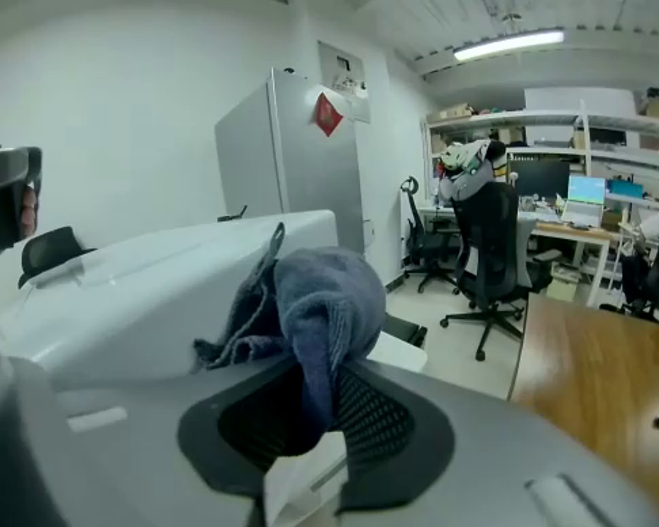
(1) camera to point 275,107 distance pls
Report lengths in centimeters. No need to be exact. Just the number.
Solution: 59
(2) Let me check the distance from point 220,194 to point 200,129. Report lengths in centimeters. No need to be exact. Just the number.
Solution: 40
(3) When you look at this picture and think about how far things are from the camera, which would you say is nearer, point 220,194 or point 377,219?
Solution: point 220,194
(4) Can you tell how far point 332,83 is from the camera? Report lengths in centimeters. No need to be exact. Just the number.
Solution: 113
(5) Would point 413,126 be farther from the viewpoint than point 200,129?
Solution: yes
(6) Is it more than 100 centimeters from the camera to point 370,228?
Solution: yes
